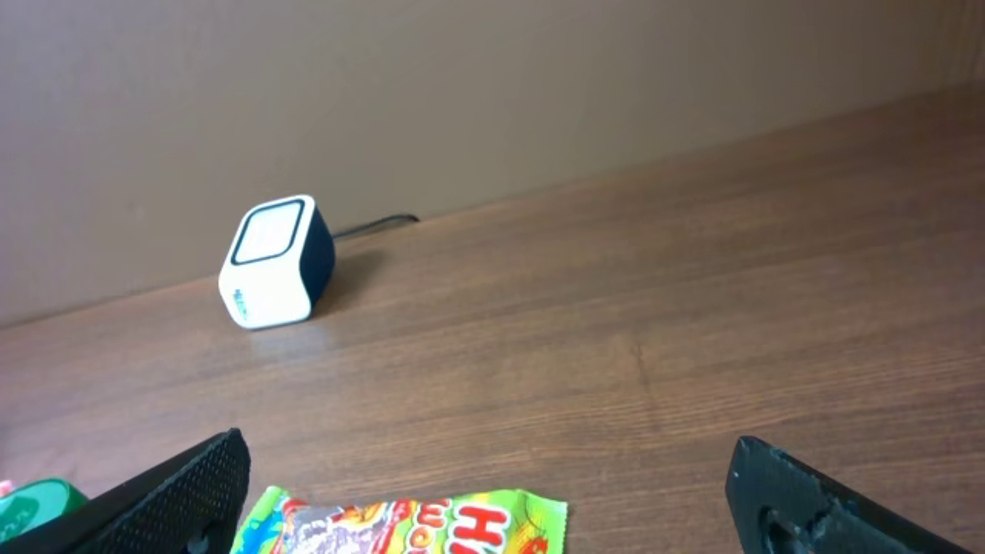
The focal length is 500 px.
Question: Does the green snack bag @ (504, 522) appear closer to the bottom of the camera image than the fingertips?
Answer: Yes.

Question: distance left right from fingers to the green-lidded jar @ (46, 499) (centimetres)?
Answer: I'd say 21.4 centimetres to the left.

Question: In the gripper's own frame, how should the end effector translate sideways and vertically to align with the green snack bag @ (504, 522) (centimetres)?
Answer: Go 0.7 centimetres to the right and 13.4 centimetres down.

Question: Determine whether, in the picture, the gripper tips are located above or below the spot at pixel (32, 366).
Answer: The gripper tips appear below the spot at pixel (32, 366) in the picture.

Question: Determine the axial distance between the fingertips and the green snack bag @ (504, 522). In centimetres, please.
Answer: About 9.4 centimetres.

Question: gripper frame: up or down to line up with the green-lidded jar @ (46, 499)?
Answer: Shift down.

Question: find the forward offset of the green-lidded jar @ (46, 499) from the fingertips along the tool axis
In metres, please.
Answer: Looks like 0.100 metres.

